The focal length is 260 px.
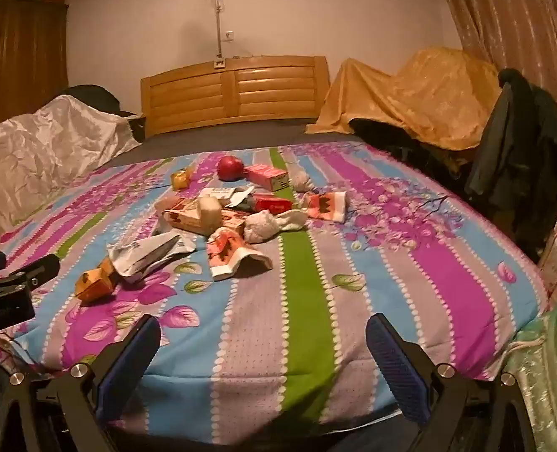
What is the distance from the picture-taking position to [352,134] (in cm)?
131.5

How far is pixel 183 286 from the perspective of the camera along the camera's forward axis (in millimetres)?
296

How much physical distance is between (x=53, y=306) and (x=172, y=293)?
0.191 m

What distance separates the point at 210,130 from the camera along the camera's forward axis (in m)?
1.646

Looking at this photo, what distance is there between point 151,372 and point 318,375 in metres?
0.150

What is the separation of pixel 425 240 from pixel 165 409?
1.345 feet

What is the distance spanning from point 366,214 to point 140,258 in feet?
1.228

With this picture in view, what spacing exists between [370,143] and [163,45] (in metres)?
1.805

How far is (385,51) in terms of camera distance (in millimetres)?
1655

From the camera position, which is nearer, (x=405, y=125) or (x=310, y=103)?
(x=405, y=125)

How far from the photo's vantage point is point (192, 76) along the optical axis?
5.679 feet

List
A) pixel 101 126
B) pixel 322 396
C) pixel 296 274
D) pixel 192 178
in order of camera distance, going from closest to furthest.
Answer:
pixel 322 396, pixel 296 274, pixel 192 178, pixel 101 126

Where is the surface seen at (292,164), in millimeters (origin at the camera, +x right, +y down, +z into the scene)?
(44, -197, 806)

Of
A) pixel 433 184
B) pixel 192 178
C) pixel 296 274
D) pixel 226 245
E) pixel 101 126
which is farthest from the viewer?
pixel 101 126

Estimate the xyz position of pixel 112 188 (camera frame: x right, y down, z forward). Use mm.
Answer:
(-568, -138, 753)

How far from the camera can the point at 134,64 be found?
5.388ft

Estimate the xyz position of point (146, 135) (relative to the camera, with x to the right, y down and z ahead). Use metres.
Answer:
(-1.100, -0.787, 1.881)

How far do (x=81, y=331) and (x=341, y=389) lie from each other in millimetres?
283

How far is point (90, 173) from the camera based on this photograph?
102.9 centimetres

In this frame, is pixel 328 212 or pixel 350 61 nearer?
pixel 328 212

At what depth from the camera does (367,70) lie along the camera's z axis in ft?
4.892

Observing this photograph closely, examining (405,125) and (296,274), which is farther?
(405,125)

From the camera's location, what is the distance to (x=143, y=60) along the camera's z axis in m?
1.637
